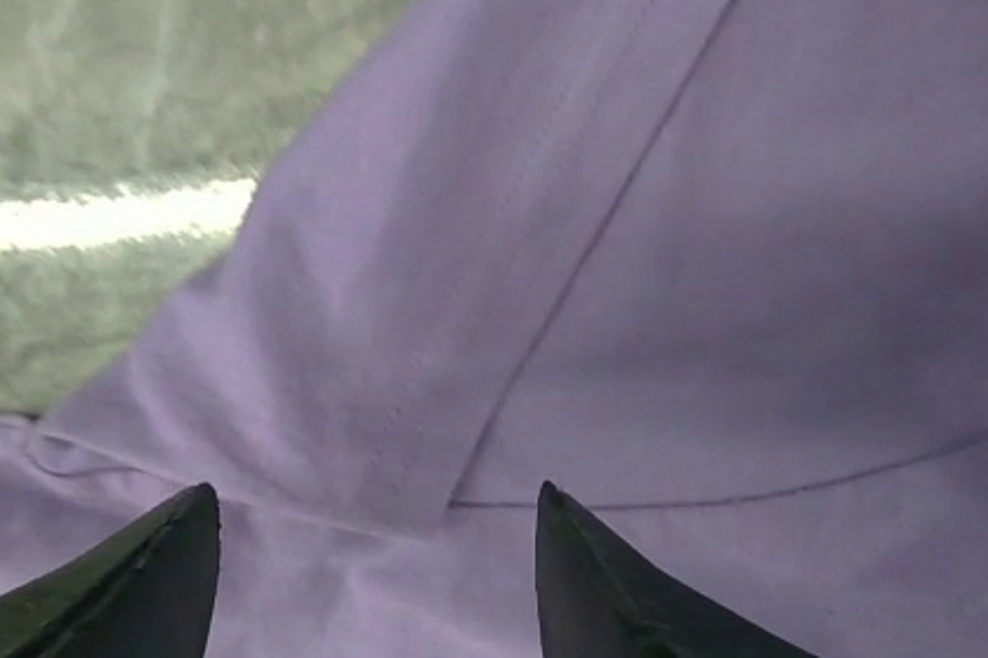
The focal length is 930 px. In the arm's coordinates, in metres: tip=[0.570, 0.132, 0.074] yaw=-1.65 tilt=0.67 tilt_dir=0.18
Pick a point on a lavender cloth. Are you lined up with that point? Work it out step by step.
Lavender cloth: pixel (687, 222)
Where the gripper would land if it went straight down: (431, 425)
Gap right in the picture ≈ 0.051 m
Gap up in the picture ≈ 0.044 m
Picture right, in the arm's axes = (cos(yaw), sin(yaw)) = (cos(-1.65), sin(-1.65)) = (-0.079, -0.997)
Picture up, in the arm's axes = (-sin(yaw), cos(yaw)) = (0.997, -0.079)
Move = gap right · picture right + gap up · picture up = 0.051 · (-0.079, -0.997) + 0.044 · (0.997, -0.079) = (0.040, -0.054) m
New position = tip + move = (0.570, 0.132) + (0.040, -0.054) = (0.610, 0.078) m
Distance to move = √(0.040² + (-0.054)²) = 0.067 m
Lined up (within 0.02 m)? 0.067 ≥ 0.02, so no
